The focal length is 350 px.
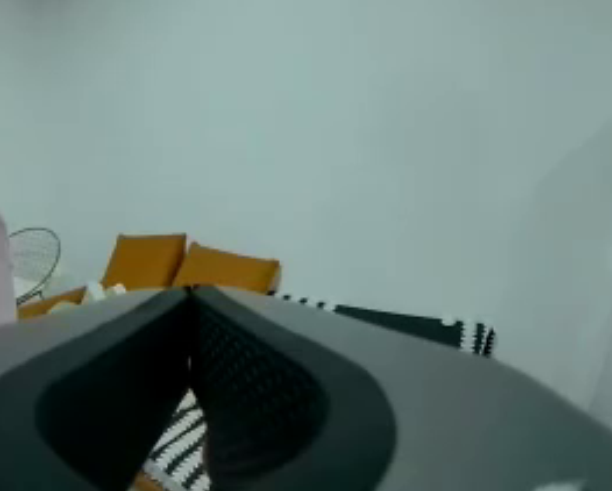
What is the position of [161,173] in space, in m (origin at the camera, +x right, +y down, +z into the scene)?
(-0.657, -0.311, 1.518)

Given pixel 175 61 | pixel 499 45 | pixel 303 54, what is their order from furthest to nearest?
1. pixel 175 61
2. pixel 303 54
3. pixel 499 45

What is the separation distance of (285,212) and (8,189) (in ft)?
5.645

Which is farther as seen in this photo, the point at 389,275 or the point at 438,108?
the point at 389,275

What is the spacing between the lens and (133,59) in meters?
1.414

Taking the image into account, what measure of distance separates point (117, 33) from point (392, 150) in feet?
4.868

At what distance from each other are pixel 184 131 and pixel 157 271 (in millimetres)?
630

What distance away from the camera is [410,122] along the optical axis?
3.683 ft

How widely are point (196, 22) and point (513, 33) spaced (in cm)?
122.0

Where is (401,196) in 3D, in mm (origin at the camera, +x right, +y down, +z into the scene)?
(315, -149, 1199)

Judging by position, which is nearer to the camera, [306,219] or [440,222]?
[440,222]

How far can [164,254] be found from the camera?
1512mm

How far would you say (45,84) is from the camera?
170.6 cm

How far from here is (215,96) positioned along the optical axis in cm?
132.6

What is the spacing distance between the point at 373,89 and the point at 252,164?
535 millimetres

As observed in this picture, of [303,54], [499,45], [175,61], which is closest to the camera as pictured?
[499,45]

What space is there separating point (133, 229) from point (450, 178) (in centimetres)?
142.2

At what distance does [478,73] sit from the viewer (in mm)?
1011

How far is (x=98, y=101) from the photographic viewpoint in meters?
1.560

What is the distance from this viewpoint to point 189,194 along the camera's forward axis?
1.488 metres

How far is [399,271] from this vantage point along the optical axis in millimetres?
1264

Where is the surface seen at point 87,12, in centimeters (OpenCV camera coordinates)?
(-122.6, -129.7, 144.2)

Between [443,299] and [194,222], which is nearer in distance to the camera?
[443,299]
